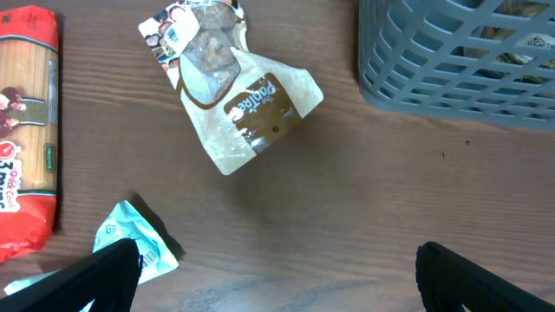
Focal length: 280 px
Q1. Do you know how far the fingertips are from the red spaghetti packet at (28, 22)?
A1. 41.8 cm.

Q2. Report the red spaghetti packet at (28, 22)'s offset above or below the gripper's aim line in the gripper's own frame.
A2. Up by 6.9 cm.

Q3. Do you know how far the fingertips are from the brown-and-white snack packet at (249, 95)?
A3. 24.0 cm.

